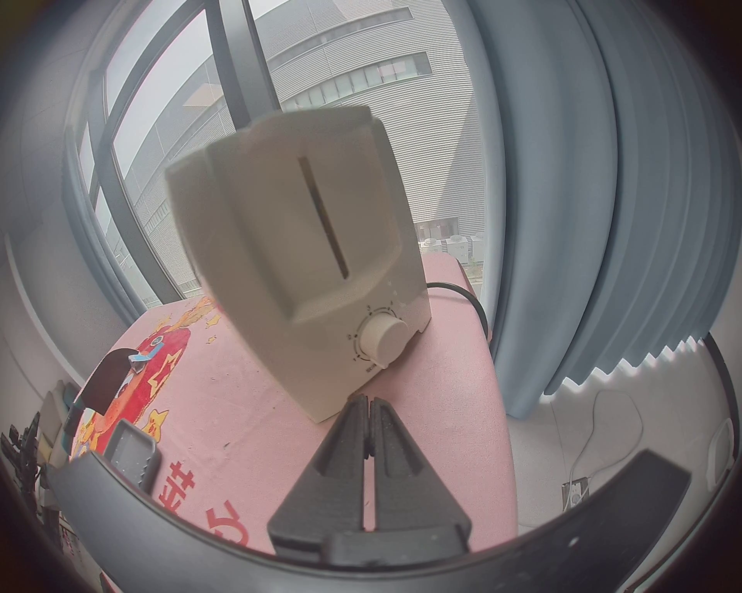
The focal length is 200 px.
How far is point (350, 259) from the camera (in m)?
0.100
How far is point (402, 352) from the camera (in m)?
0.153
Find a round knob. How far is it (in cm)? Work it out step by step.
Pixel: (382, 339)
Edge pixels: (367, 356), (399, 319)
Apparent size = sqrt((399 - 367)**2 + (356 - 319)**2) = 49 px
True size ~ 2.7 cm
Distance = focal length * true size / apparent size = 200 * 2.7 / 49 = 11.0 cm
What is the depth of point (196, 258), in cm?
4.6
